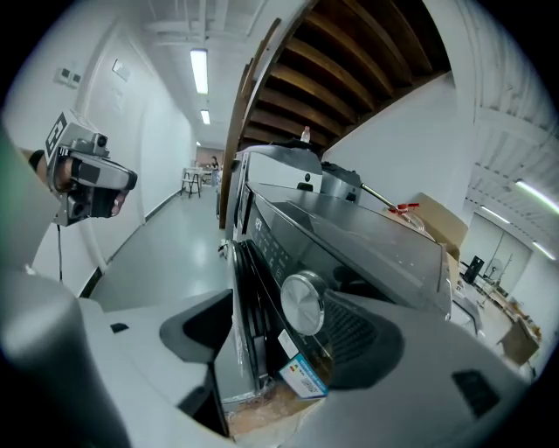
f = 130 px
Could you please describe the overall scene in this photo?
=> A wide-angle view shows a bright indoor space with white walls and a long corridor stretching away on the left. In the middle is a dark-fronted appliance with a round silver knob, seen between the gripper's fingers. Wooden beams slope overhead, and another handheld gripper device is visible on the left.
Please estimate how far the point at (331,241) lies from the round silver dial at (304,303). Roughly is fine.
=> Roughly 6 centimeters
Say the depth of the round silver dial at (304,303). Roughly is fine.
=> Roughly 12 centimeters
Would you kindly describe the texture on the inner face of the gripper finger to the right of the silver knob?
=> It is dark with a pattern of fine ridges.
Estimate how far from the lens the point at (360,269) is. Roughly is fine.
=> Roughly 9 centimeters
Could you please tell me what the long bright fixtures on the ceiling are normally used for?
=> Lighting the room
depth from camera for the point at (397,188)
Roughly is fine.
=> Roughly 104 centimeters
